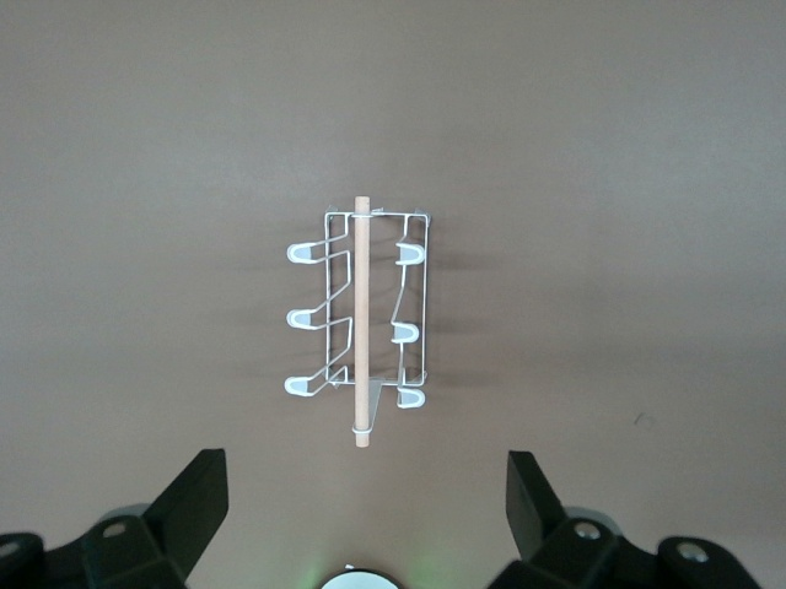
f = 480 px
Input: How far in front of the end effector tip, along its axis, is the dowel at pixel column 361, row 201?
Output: 29.1cm
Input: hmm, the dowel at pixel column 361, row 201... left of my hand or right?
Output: Left
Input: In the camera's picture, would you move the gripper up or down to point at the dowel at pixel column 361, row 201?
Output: Up
